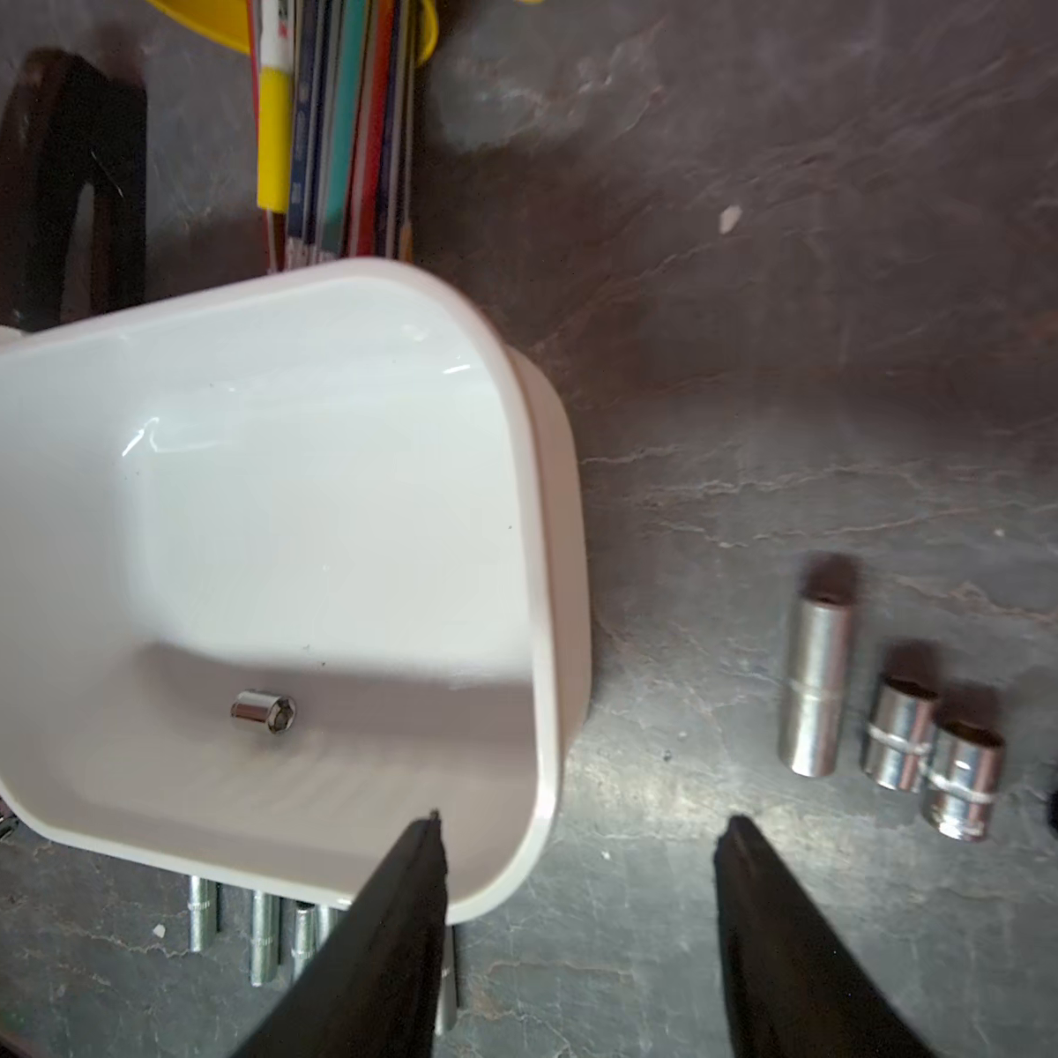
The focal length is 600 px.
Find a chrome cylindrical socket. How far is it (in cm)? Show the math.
Location: (967, 755)
Opposite edges: (948, 836), (973, 725)
Span in the image = sqrt((973 - 948)**2 + (836 - 725)**2) = 114 px
Real span ~ 2.9 cm
Distance from the camera = focal length * real span / span in the image = 600 * 2.9 / 114 = 15.3 cm
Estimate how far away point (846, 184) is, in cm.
16.6
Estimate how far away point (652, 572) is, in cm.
19.6
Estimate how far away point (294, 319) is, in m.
0.174
